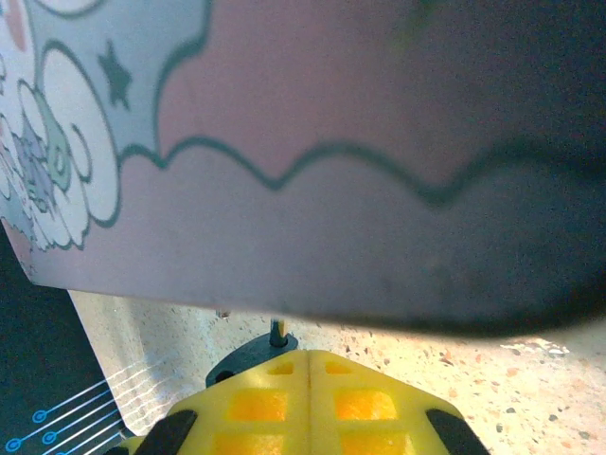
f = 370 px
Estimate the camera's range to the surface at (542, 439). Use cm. It's 9.6 centimeters away.
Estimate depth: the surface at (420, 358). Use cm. Approximately 11.5 centimeters.
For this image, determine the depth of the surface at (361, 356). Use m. The depth is 0.135 meters.
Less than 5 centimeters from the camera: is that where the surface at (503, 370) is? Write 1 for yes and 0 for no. 0
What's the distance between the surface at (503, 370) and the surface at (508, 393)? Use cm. They're about 0.7 centimeters apart.
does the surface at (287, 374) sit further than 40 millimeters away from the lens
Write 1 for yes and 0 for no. 1
